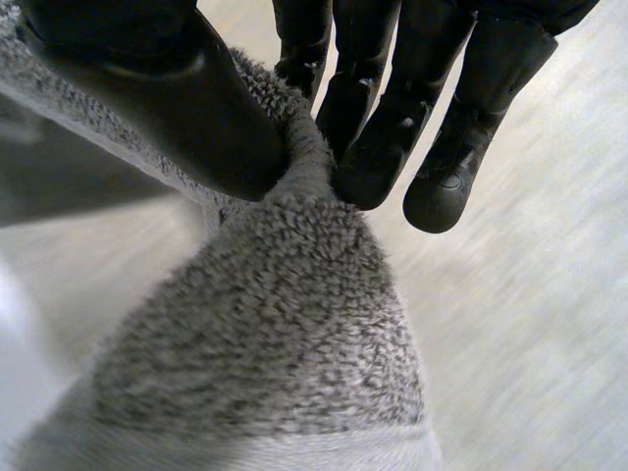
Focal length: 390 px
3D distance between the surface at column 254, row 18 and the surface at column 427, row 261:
0.584 metres
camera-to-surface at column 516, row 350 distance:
0.566 metres
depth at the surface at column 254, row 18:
0.772 metres
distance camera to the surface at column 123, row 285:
0.636 metres
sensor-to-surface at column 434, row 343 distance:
0.578 metres
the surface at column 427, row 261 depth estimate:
0.613 metres
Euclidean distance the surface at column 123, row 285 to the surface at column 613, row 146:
0.850 metres
